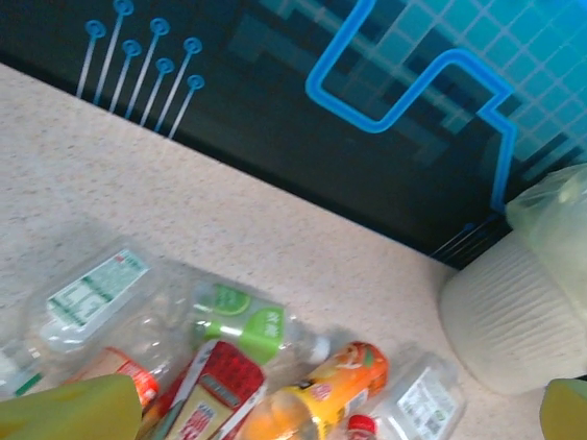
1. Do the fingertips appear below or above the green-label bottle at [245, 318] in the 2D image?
below
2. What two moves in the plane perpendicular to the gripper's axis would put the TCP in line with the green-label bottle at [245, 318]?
left by 8.6 centimeters / down by 15.3 centimeters
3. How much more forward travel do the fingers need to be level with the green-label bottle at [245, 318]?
23.4 centimeters
